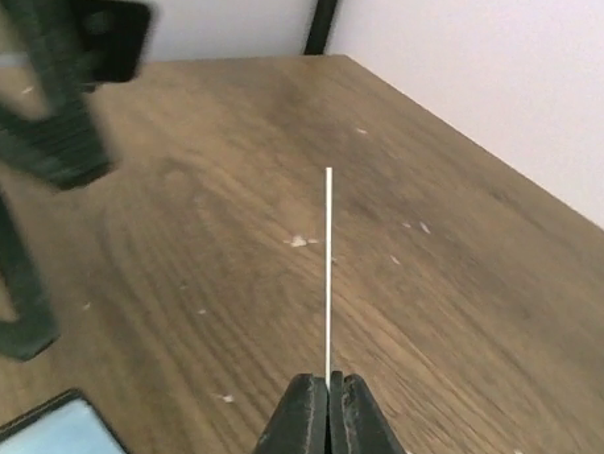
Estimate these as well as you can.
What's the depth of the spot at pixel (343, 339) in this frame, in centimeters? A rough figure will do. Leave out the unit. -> 37
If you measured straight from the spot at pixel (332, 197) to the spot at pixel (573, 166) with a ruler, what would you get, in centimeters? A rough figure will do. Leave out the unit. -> 32
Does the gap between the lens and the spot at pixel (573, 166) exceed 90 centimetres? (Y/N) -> N
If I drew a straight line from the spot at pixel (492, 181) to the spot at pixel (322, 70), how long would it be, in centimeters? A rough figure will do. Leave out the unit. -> 30
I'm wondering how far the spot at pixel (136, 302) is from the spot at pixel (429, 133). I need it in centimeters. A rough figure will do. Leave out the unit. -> 47
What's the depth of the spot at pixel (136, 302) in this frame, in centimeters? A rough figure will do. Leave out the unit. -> 35
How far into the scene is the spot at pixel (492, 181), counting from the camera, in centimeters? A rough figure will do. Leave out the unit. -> 62
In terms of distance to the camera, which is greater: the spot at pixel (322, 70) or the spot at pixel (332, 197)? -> spot at pixel (322, 70)
